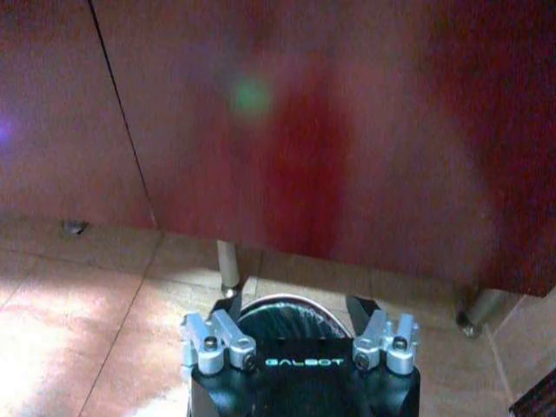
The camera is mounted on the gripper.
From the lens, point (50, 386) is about 59.0 centimeters away.
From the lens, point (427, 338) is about 67.8 centimeters away.
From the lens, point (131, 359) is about 62.9 centimeters away.
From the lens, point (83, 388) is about 59.0 centimeters away.
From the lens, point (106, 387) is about 59.3 centimeters away.
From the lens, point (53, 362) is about 61.8 centimeters away.
